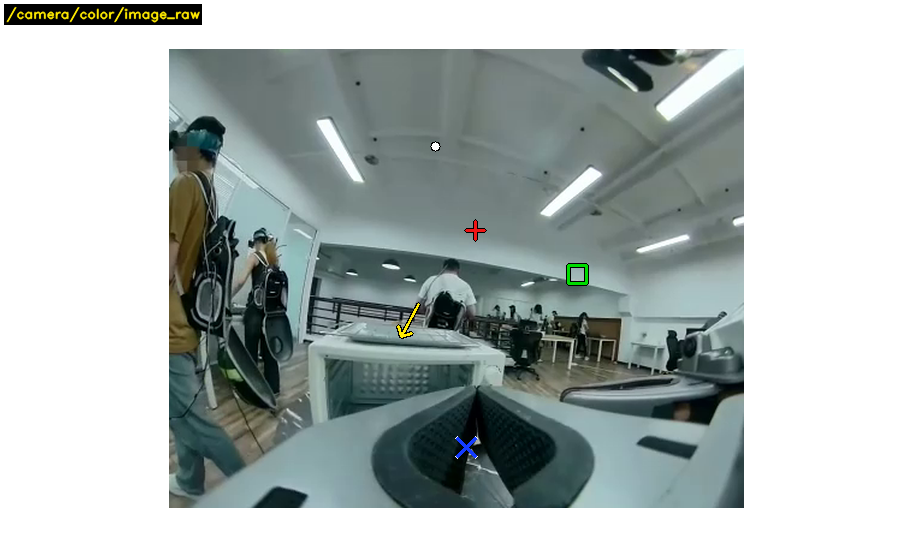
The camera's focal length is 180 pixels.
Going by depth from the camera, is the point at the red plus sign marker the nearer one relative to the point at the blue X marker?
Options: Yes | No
No
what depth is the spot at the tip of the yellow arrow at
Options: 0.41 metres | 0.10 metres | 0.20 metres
0.41 metres
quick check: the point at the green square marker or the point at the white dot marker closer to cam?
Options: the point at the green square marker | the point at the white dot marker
the point at the white dot marker
